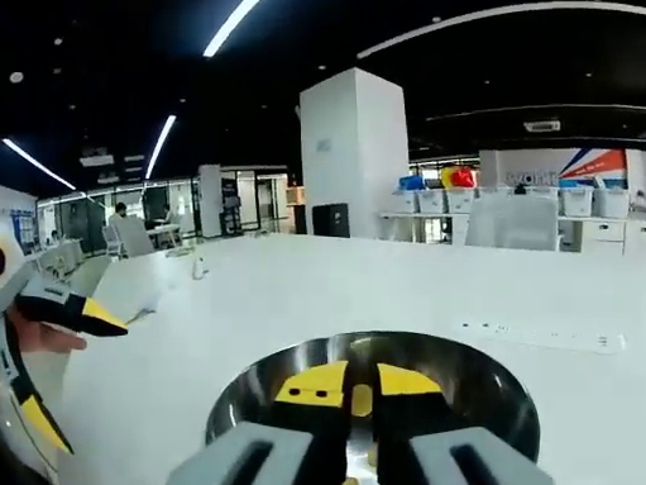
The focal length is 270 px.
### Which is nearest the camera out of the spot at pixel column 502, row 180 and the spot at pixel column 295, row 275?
The spot at pixel column 295, row 275.

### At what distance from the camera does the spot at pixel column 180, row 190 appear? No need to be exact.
6.6 m.

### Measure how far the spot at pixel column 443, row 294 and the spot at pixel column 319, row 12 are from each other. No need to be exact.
2.6 m.

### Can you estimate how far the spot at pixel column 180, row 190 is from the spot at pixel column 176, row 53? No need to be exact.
5.1 m.

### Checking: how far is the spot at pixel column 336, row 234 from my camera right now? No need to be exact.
2.8 m.

